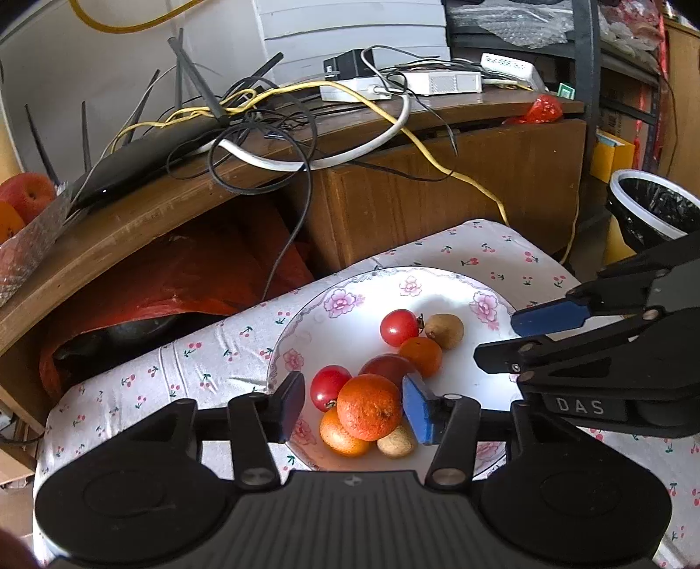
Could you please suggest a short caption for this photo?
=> A robotic gripper reaches towards a plate of small fruit on a patterned tablecloth.
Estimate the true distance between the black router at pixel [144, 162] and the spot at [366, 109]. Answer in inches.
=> 9.6
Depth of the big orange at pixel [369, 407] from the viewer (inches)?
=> 5.9
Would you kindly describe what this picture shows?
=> Black gripper jaws with blue pads are in front of a flowered white plate holding orange, red and brown round items, with a wooden shelf of tangled cables and electronics behind and another robotic gripper at the right.
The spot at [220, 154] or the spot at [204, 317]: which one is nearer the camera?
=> spot at [220, 154]
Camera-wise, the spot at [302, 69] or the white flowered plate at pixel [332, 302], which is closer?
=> white flowered plate at pixel [332, 302]
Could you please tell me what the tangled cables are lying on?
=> A brown wooden shelf
